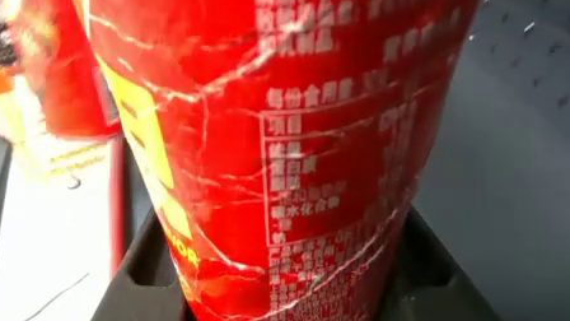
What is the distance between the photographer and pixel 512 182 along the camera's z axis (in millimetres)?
296

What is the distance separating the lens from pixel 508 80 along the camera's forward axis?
0.348 m

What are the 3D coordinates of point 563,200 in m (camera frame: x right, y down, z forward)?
(0.176, 0.026, 0.282)

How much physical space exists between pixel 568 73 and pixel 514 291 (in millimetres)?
160

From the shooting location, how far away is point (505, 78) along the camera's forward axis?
1.149 feet

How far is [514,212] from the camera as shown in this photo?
0.910 ft

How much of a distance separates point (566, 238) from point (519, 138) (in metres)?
0.089

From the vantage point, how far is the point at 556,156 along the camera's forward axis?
0.308 metres

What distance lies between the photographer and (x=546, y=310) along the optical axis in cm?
22.9

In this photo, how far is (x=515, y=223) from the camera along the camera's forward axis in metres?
0.272

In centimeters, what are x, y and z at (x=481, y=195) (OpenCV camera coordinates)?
(12.9, 2.4, 28.9)

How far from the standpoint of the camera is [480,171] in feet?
1.001

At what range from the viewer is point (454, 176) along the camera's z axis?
302 millimetres

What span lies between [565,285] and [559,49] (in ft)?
0.534

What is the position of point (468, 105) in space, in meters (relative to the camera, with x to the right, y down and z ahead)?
(0.148, -0.045, 0.354)
